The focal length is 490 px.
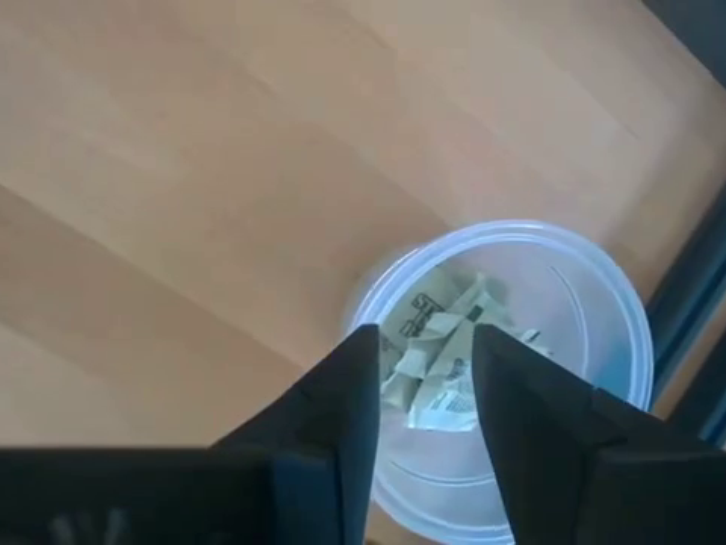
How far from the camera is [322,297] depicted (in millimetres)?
225

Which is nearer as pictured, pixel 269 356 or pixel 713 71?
pixel 269 356

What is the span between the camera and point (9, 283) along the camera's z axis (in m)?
0.198

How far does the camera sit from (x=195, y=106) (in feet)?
0.672

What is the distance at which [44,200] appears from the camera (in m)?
0.198

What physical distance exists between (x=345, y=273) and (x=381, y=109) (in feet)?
0.247

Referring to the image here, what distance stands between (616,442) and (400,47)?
202 millimetres

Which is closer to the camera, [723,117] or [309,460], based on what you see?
[309,460]

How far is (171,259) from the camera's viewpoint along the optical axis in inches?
8.27

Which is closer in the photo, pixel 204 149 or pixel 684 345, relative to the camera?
pixel 204 149

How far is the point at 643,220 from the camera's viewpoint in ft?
0.834

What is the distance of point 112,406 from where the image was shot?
0.212m

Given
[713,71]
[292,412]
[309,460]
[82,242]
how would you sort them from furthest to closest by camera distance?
[713,71]
[82,242]
[292,412]
[309,460]

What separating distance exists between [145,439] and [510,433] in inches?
7.40

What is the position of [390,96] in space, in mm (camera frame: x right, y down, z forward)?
(13, -79, 221)

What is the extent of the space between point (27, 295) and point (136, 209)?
56 millimetres

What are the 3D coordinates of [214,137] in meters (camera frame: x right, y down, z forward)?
(-0.063, -0.057, 0.208)

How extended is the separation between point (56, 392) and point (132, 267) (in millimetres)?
62

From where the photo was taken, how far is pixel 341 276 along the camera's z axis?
0.226m

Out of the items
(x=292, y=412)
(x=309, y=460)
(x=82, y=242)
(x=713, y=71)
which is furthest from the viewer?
(x=713, y=71)

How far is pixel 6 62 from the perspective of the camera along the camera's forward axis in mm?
189

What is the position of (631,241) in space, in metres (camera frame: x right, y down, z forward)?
(0.141, -0.016, 0.254)

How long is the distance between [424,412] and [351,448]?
0.140 m
